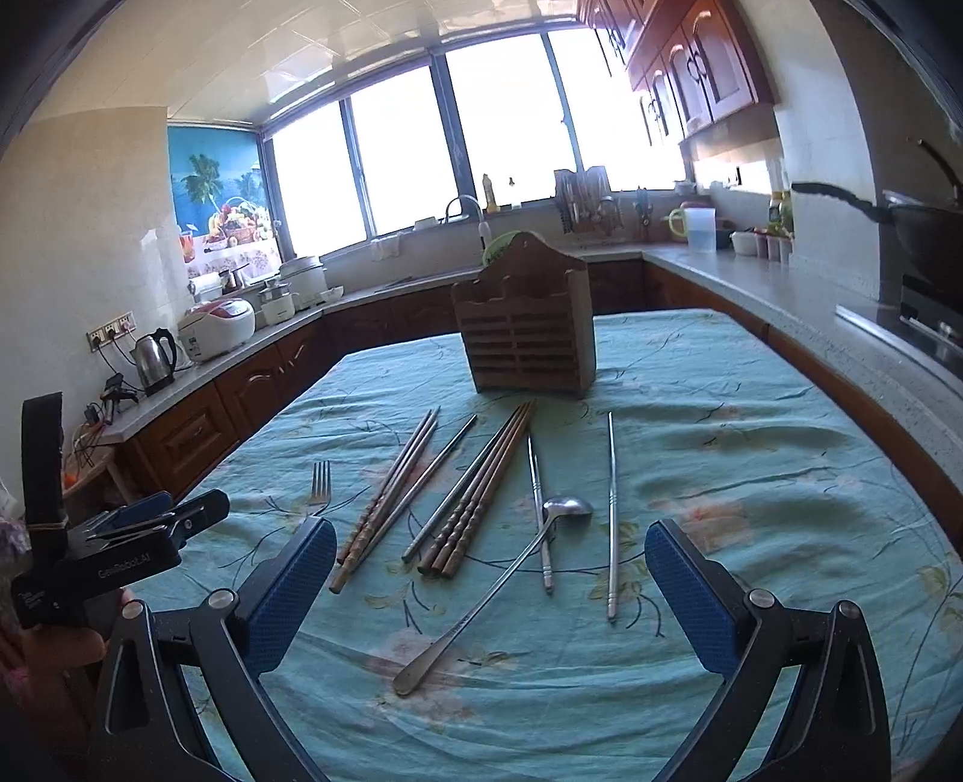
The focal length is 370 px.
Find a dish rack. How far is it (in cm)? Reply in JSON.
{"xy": [526, 329], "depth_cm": 36.4}
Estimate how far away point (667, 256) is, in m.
0.924
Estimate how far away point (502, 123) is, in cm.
149.6
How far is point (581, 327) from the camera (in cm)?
35.1
